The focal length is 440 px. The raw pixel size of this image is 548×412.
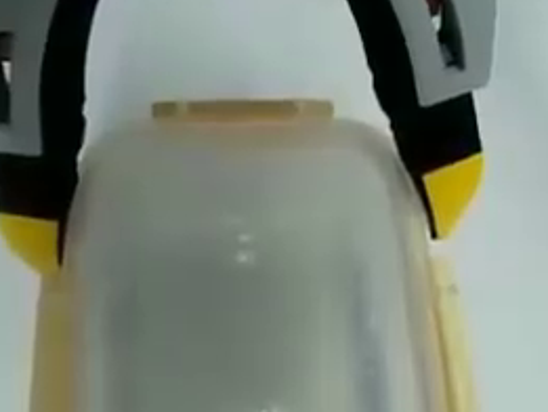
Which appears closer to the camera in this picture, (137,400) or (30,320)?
(137,400)

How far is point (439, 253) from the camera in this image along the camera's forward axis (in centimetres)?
20.5

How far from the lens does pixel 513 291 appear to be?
0.200m

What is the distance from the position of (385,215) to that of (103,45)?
227 mm

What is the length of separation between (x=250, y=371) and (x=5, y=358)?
119 millimetres

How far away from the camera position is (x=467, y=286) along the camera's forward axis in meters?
0.199

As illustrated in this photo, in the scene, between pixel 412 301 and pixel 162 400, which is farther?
pixel 412 301

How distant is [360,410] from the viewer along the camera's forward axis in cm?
12.8

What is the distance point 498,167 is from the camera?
244mm

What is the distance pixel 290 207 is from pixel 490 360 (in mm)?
119

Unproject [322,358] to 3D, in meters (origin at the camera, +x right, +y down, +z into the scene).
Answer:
(0.016, 0.048, 0.136)

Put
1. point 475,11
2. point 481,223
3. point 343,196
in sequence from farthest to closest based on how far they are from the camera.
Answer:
1. point 481,223
2. point 343,196
3. point 475,11

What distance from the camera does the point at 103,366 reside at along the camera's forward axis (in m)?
0.123

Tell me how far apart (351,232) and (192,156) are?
6.5cm

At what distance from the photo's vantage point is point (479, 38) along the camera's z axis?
93 millimetres

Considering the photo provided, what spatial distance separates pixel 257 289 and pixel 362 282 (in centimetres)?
3.6

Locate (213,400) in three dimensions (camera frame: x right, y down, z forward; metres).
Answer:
(-0.019, 0.059, 0.125)

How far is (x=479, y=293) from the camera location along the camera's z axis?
0.198 metres

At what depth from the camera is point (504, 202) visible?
230 mm

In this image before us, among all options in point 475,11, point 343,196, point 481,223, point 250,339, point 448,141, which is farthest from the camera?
point 481,223

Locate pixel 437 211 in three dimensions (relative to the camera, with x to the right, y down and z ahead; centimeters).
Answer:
(4.9, 0.0, 12.8)

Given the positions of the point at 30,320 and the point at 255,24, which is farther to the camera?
the point at 255,24

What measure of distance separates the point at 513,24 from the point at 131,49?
0.330 metres
